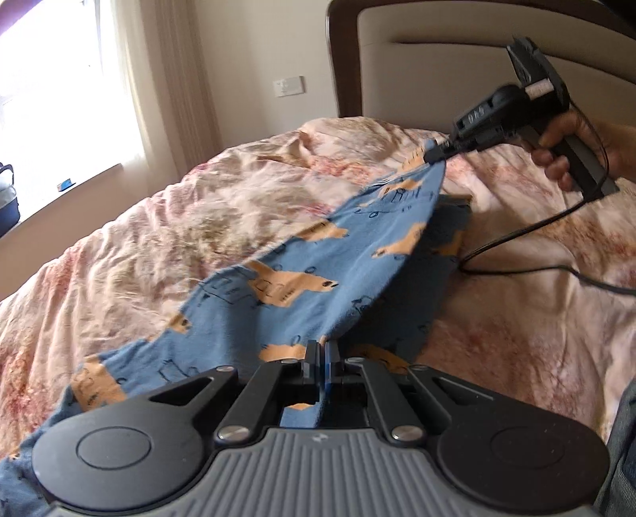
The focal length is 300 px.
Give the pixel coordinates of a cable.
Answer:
(517, 235)

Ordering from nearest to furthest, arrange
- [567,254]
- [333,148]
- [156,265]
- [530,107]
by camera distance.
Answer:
[530,107] → [567,254] → [156,265] → [333,148]

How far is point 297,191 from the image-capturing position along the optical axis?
43.5 centimetres

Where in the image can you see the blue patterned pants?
(310, 263)

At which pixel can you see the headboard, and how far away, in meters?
(437, 60), 0.615 meters

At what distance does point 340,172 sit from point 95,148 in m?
1.88

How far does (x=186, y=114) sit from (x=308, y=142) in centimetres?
112.5

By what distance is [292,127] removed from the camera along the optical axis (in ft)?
4.23

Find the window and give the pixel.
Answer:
[60,80]

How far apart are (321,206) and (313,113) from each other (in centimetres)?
100.6

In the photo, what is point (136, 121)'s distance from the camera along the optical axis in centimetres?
117.2

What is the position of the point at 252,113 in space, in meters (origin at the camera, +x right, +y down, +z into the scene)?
(-0.380, -0.869, 1.357)

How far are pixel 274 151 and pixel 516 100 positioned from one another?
53.9 centimetres

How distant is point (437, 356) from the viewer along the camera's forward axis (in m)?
0.20

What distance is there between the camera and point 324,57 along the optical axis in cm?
98.3

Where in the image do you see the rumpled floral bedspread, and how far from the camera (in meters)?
(159, 223), 0.413 meters

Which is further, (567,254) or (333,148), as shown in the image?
(333,148)

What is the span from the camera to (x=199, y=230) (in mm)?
377

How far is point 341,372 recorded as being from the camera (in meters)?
0.10

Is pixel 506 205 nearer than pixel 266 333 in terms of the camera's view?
No

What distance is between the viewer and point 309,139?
2.345ft

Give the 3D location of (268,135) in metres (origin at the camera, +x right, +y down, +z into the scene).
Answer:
(-0.289, -0.742, 1.387)
